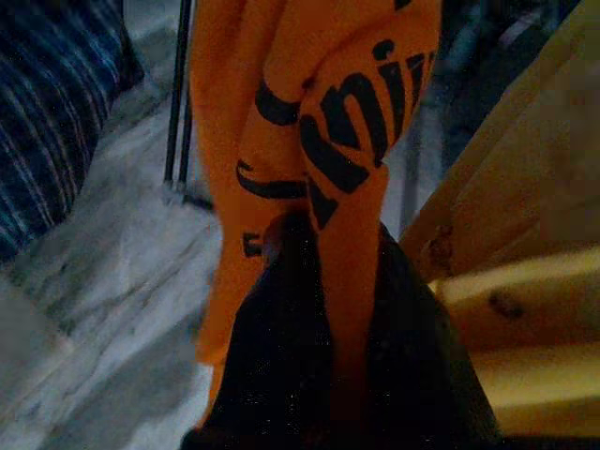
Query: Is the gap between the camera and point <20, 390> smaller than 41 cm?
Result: No.
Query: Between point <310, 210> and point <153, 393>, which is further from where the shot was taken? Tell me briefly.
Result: Point <153, 393> is more distant.
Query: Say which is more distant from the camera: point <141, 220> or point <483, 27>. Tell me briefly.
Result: Point <483, 27>, I'd say.
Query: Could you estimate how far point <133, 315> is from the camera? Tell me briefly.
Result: Its depth is about 70.0 cm.
